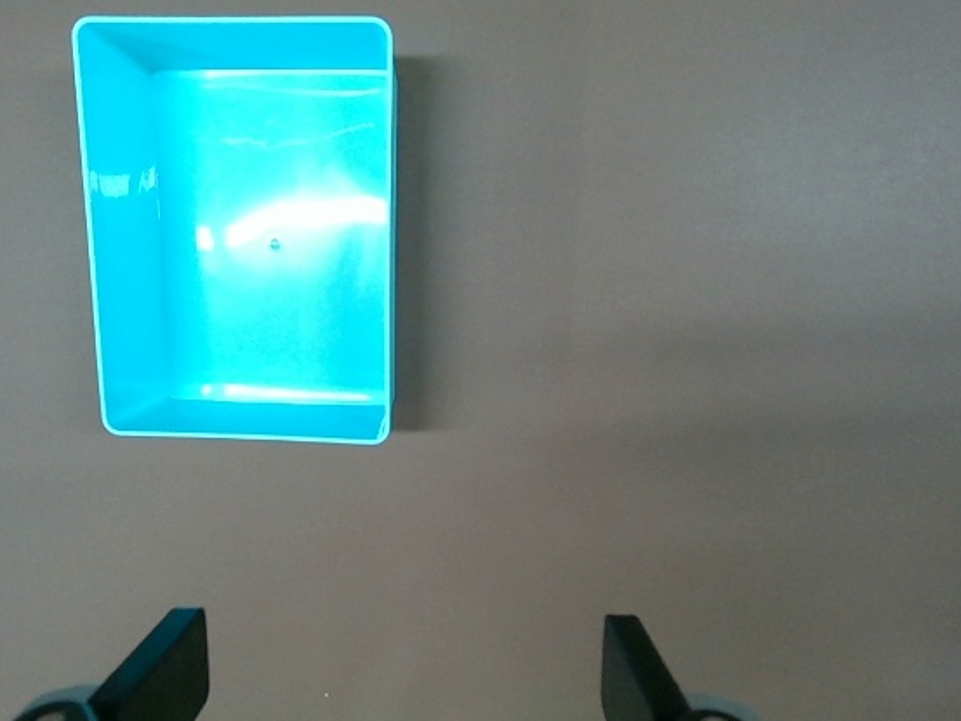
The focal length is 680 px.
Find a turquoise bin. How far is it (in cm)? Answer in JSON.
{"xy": [237, 134], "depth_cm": 60.3}
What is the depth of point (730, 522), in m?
0.648
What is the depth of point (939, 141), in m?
0.576
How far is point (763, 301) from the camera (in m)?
0.608
